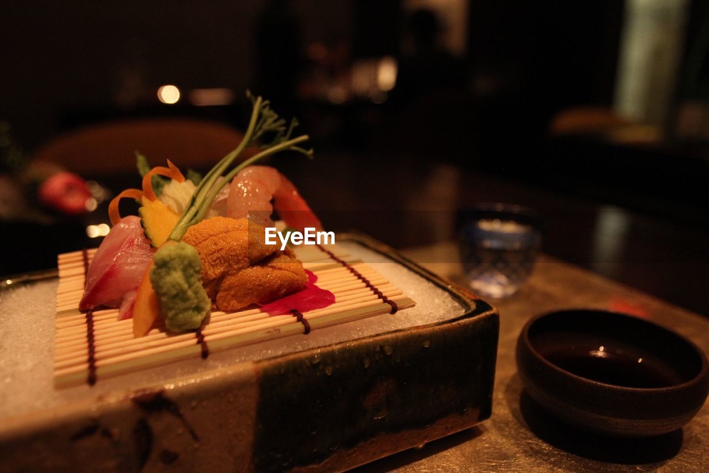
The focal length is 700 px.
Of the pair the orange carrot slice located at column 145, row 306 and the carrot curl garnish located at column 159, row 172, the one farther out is the carrot curl garnish.
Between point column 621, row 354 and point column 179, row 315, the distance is 22.7cm.
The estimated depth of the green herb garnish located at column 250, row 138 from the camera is 36.1cm.
